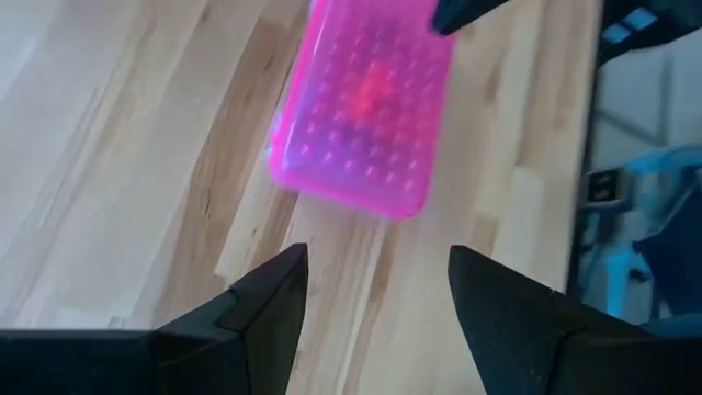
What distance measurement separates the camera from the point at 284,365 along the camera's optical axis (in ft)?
0.27

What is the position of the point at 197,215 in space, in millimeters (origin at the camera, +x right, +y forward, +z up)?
(-126, 288, -12)

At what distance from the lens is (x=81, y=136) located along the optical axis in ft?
0.88

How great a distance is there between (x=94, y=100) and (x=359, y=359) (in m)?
0.30

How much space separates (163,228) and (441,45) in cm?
27.9

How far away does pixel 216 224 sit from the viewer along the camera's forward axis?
0.29m

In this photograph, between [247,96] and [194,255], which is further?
[247,96]

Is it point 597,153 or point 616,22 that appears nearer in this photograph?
point 597,153

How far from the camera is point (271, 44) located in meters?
0.33

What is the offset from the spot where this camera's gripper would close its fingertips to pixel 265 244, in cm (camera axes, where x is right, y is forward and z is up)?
(-8.5, 19.4, -1.8)

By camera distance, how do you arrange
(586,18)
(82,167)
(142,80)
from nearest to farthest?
(82,167) → (142,80) → (586,18)

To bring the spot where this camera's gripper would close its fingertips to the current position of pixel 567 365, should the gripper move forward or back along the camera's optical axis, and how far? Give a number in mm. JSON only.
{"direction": "back", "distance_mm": 52}

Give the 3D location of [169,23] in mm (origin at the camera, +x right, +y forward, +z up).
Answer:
(-158, 303, 153)

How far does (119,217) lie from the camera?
26.8cm

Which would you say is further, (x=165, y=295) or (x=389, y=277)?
(x=389, y=277)

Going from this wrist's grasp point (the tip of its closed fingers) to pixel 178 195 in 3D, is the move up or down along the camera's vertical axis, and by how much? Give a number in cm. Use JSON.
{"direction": "up", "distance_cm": 2.3}

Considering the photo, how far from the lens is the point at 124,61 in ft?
0.94

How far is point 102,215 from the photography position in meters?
0.27

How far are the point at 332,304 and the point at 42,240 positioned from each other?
0.22 metres

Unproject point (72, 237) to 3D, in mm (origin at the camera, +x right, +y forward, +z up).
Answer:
(-205, 256, -27)

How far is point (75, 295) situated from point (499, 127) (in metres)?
0.43

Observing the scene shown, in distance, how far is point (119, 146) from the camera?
0.28 meters

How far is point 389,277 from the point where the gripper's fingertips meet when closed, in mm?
235

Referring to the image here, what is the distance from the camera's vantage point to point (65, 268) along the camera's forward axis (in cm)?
25.2

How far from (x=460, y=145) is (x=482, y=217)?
0.08m

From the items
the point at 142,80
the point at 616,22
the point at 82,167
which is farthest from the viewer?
the point at 616,22

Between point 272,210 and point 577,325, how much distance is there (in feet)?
0.89
